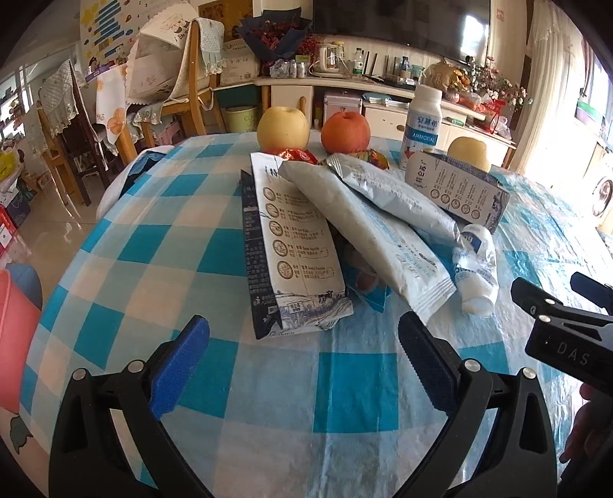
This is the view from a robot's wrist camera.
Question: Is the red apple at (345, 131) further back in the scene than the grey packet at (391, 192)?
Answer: yes

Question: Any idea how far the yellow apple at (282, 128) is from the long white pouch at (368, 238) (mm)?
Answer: 236 mm

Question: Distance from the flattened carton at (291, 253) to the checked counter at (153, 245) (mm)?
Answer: 170 mm

